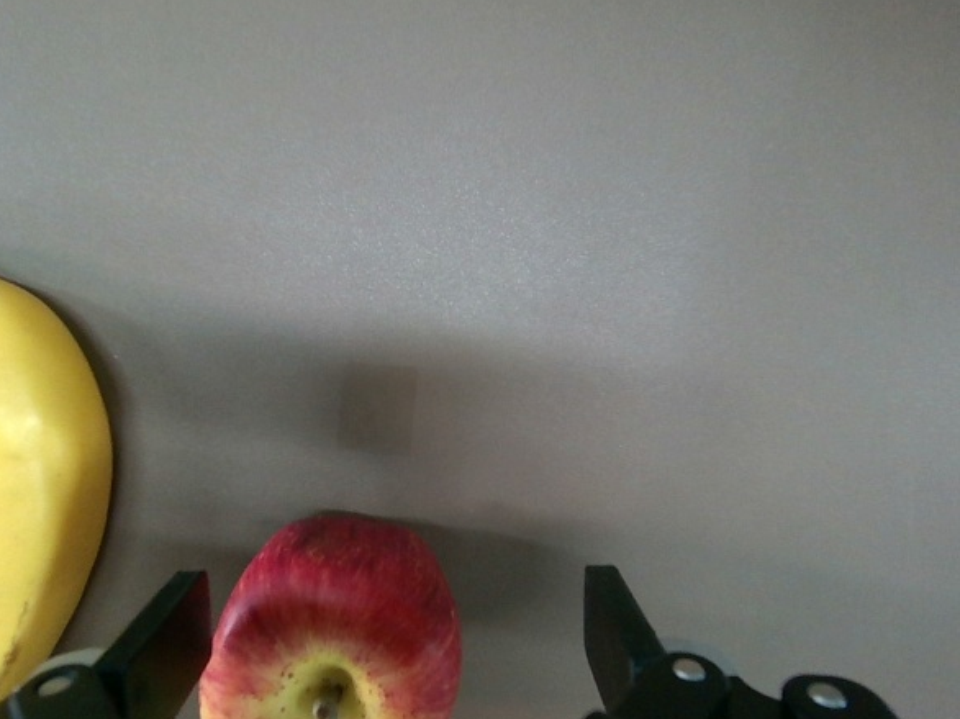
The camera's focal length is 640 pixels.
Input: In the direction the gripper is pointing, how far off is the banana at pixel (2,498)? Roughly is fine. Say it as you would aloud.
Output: One centimetre
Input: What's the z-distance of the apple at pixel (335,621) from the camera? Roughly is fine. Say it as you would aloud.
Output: Sixteen centimetres
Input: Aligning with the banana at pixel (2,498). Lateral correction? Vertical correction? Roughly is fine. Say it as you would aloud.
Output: Left: eleven centimetres; up: two centimetres
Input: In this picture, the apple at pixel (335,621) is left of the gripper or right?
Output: Left
